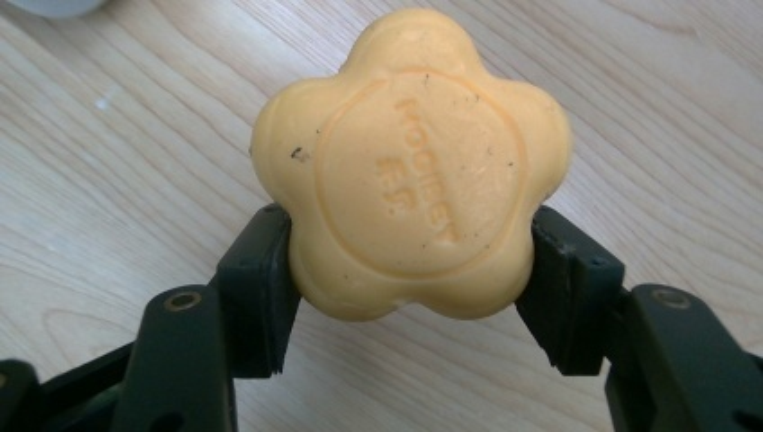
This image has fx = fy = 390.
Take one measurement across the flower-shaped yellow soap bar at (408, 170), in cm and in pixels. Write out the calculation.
Physical span ≈ 5.0 cm
Opposite edges: (337, 74), (507, 303)
Apparent span = √((507 - 337)² + (303 - 74)²) = 285 px
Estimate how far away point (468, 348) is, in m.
0.147
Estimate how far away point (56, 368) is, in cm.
14.1
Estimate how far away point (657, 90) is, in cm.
14.0
